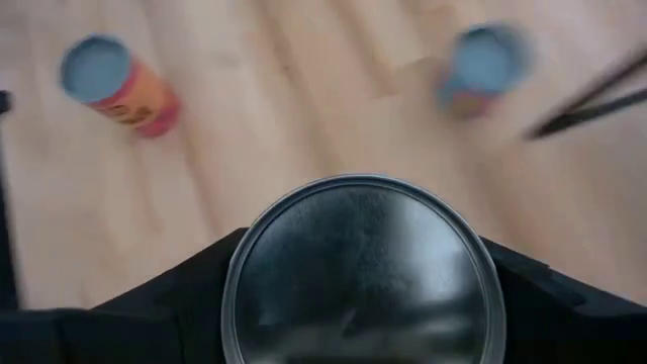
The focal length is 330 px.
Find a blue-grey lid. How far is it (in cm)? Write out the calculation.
Pixel: (95, 66)
Edges: (69, 94), (120, 43)
Size in pixels = sqrt((120 - 69)^2 + (94 - 43)^2) = 72 px
Actual size: about 6.0 cm
Distance from the camera = focal length * actual size / size in pixels = 330 * 6.0 / 72 = 27.5 cm
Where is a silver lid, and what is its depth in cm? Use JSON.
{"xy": [362, 284], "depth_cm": 9.0}
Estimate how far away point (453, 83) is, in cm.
29.0
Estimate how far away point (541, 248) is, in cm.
29.1
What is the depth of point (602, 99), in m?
0.317
